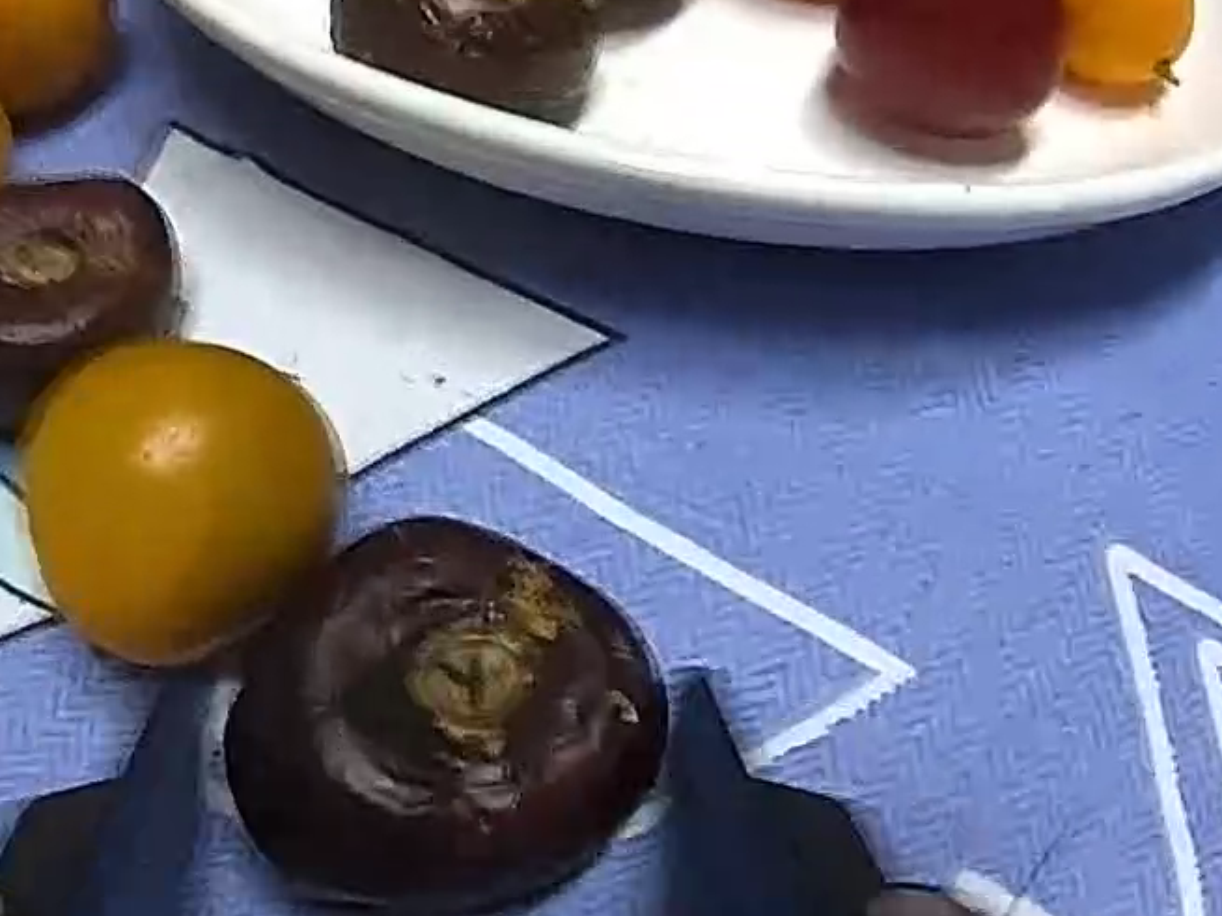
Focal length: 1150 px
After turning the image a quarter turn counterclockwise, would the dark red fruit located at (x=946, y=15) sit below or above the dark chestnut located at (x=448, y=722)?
Above
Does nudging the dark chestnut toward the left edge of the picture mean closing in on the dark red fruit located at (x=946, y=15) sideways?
No
